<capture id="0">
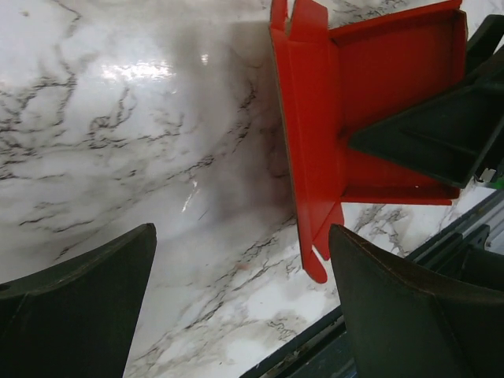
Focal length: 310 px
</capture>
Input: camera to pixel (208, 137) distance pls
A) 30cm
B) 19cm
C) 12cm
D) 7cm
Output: B) 19cm
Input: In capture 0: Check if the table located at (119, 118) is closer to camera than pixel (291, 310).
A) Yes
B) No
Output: A) Yes
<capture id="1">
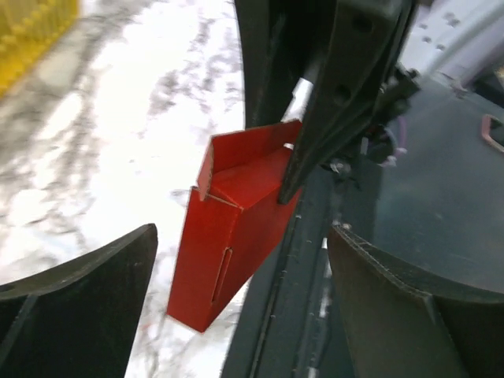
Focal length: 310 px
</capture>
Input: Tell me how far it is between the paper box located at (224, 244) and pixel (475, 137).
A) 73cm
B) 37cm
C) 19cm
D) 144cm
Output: A) 73cm
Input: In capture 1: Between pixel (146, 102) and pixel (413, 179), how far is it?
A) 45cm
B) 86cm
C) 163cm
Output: A) 45cm
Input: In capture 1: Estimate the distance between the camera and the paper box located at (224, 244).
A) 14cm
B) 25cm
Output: A) 14cm
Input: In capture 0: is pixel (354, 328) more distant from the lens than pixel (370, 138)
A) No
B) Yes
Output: A) No
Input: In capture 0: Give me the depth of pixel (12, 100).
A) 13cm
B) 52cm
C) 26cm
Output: A) 13cm
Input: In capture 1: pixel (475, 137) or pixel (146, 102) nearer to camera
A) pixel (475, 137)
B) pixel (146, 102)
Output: B) pixel (146, 102)
